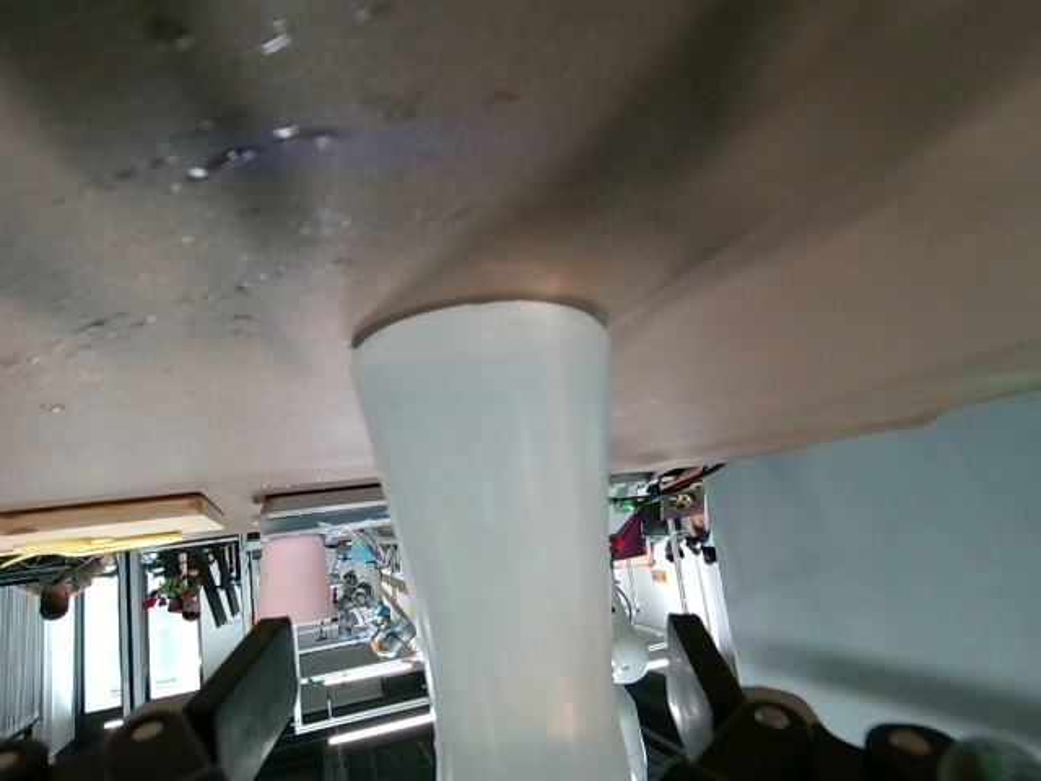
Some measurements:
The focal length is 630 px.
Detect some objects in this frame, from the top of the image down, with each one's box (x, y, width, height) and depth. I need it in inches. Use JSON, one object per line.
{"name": "white translucent plastic cup", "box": [353, 303, 276, 478], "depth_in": 5.7}
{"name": "wooden board", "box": [0, 493, 223, 62], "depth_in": 18.7}

